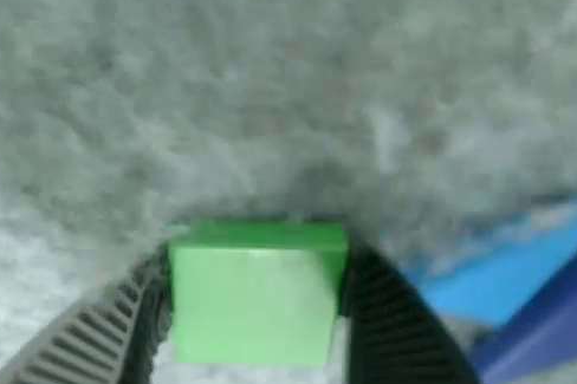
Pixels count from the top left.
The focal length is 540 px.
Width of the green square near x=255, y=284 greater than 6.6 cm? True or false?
False
